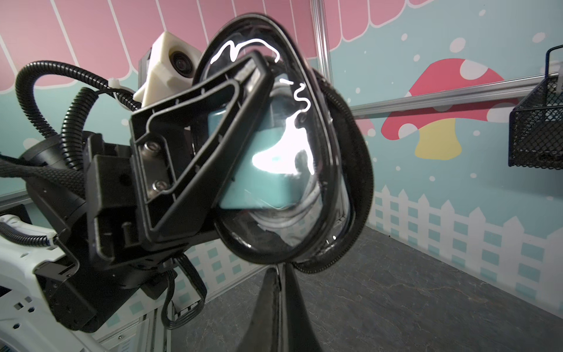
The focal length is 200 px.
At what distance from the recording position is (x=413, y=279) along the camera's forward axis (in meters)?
0.520

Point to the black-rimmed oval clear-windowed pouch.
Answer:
[323,195]

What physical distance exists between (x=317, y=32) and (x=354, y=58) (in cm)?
17.8

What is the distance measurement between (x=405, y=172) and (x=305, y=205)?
2.206 ft

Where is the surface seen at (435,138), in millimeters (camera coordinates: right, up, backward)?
(426, 81, -526)

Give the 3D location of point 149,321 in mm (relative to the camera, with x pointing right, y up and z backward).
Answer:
(-370, -407, -569)

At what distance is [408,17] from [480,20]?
6.06 inches

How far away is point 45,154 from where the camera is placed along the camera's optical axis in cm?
14.1

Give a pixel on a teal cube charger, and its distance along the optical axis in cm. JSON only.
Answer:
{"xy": [259, 186], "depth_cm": 8.5}

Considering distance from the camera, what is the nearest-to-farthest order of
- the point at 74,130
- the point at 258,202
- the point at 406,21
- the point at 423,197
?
the point at 258,202 < the point at 74,130 < the point at 406,21 < the point at 423,197

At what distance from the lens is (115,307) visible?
0.164 m

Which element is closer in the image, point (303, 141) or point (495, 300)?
point (303, 141)

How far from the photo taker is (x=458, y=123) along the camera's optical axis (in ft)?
1.565

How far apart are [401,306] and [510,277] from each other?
0.266 meters

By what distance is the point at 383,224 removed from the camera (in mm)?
753

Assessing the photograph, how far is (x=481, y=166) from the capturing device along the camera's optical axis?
1.511 ft

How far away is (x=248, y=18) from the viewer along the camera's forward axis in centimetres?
8.4

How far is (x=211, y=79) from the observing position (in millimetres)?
86

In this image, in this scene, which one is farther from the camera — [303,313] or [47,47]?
[47,47]
